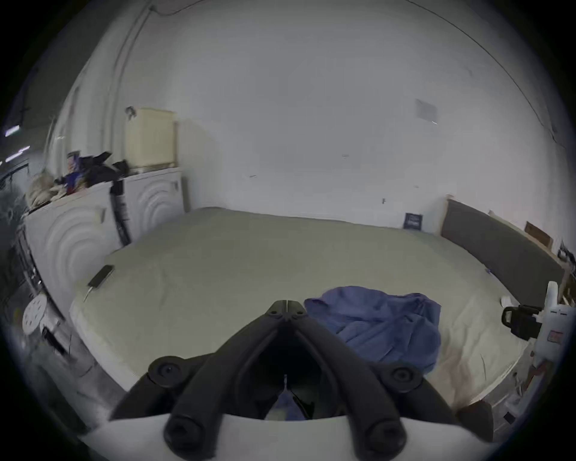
Query: Depth check: is the spot at pixel <165, 127> in front of the spot at pixel <198, 305> from the camera's point of view? Reply YES or NO.
Result: NO.
Query: Quick check: how far is the spot at pixel <198, 305> from the spot at pixel <165, 127>, in millimeters?
Result: 1385 mm.
Query: I'm wondering how far the spot at pixel <287, 119> is from the spot at pixel <381, 125>. [millimeters]
Result: 674 mm.
Query: I want to know how far the spot at pixel <280, 185> is from the camera. [millimeters]
Result: 1206 mm.
